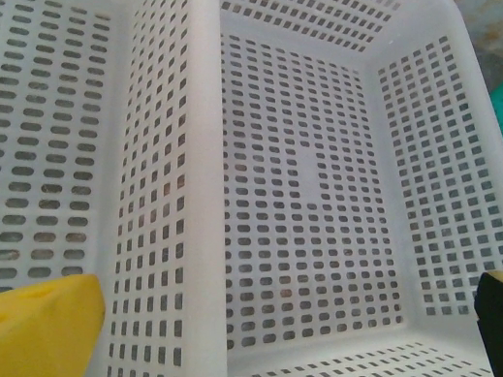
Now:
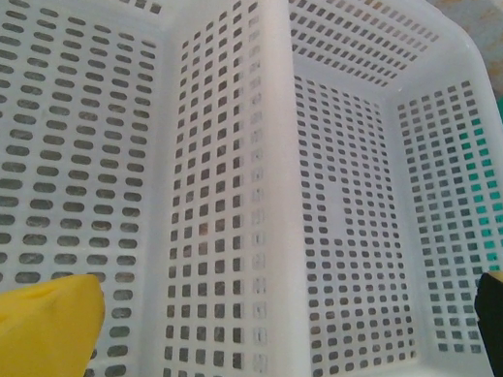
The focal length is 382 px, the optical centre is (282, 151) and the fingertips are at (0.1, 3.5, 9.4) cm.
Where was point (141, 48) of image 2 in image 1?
[94, 21]
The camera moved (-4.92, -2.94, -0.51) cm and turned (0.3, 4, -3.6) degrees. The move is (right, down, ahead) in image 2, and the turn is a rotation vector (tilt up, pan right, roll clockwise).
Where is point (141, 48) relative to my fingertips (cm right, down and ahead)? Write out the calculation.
Same point in image 1: (94, 21)
Lens distortion: small
With the camera's turn undone = (94, 21) rotated by (-0.3, -4, 3.6) degrees = (69, 6)
Parallax in x = 69 − 141 = -72 px
Pixels from centre = 69 − 282 = -213 px
Depth = (focal length × move right − pixels from centre × move ahead) ÷ parallax = (382 × (-4.92) − (-213) × (-0.51)) ÷ (-72) = (-1879.44 − 108.63) ÷ (-72) = -1988.07 ÷ (-72) = 27.6 cm
Right of the camera = (x − centre x) × depth ÷ focal length = (141 − 282) × 27.6 ÷ 382 = -10.2 cm
Down from the camera = (y − centre y) × depth ÷ focal length = (48 − 151) × 27.6 ÷ 382 = -7.4 cm
Offset = (right, down, depth) − fingertips = (-10.2, -7.4, 27.6) − (0.1, 3.5, 9.4) = (-10.3, -10.9, 18.2) cm
Would closing now pinch that exact spot? no
